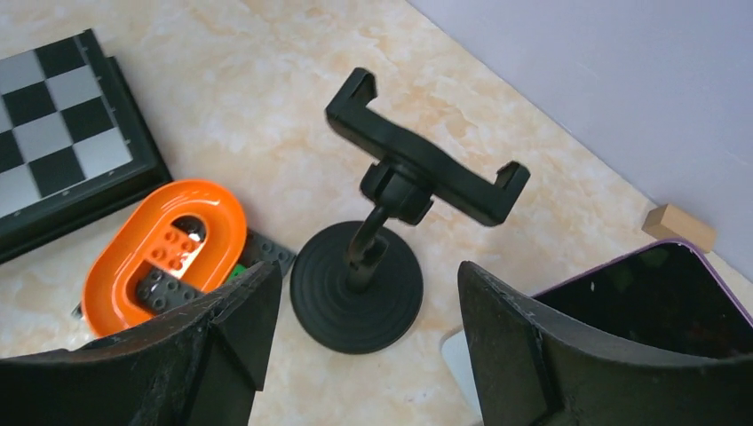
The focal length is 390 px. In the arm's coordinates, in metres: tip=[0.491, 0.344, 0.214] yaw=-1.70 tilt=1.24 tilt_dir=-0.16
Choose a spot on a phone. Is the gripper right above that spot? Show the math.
Phone: pixel (654, 297)
Going straight down, the gripper lands at: (349, 317)
Gap right in the picture ~ 0.155 m
Gap up in the picture ~ -0.002 m
Picture right, in the arm's axes = (cos(yaw), sin(yaw)) = (cos(-1.70), sin(-1.70)) = (-0.129, -0.992)
Picture up, in the arm's axes = (-sin(yaw), cos(yaw)) = (0.992, -0.129)
Move = gap right * picture right + gap up * picture up = 0.155 * (-0.129, -0.992) + (-0.002) * (0.992, -0.129) = (-0.022, -0.154) m
Goal = tip + move = (0.491, 0.344) + (-0.022, -0.154) = (0.469, 0.190) m
Distance to move = sqrt((-0.022)**2 + (-0.154)**2) = 0.156 m
Lined up (within 0.02 m)? 0.156 >= 0.02, so no
